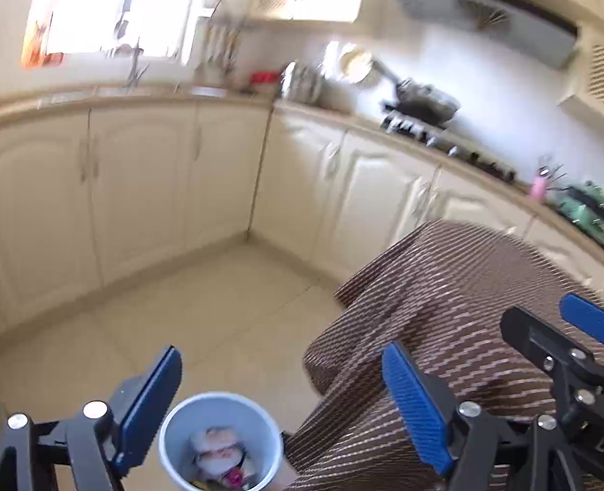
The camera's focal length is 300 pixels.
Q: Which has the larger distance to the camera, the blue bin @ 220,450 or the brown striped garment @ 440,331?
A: The blue bin
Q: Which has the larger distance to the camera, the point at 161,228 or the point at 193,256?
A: The point at 193,256
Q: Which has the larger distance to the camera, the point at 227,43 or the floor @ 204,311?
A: The point at 227,43
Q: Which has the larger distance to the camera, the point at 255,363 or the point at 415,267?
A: The point at 255,363
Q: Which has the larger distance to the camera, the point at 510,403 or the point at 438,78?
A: The point at 438,78
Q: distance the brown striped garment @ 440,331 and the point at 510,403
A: Around 117 millimeters
